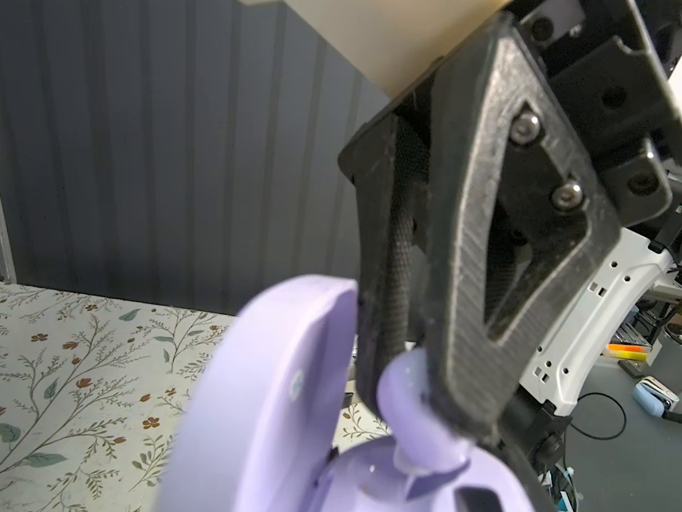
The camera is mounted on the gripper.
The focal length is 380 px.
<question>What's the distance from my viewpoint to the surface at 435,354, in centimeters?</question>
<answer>6.6 cm</answer>
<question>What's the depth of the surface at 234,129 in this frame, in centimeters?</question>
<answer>60.9 cm</answer>
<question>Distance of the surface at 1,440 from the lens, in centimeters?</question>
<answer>46.4 cm</answer>
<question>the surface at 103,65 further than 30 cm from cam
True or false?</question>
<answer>true</answer>
